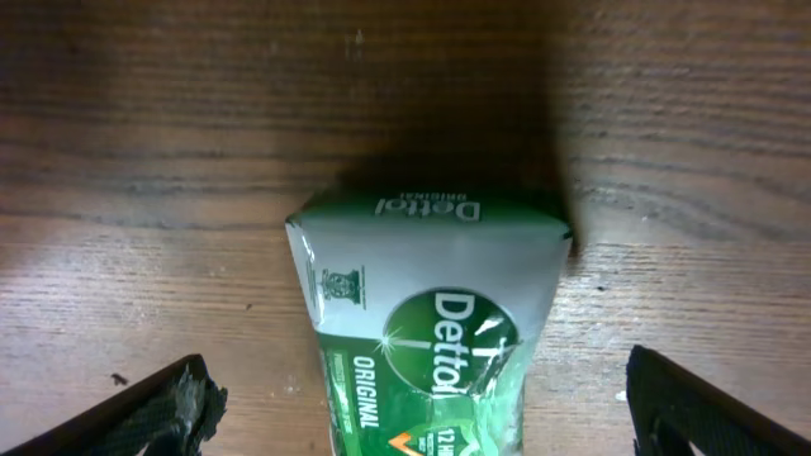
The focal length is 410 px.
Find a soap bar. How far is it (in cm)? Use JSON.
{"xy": [428, 266], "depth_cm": 7.7}
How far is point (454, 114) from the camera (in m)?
0.093
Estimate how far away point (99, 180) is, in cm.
10.6
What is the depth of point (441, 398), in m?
0.089
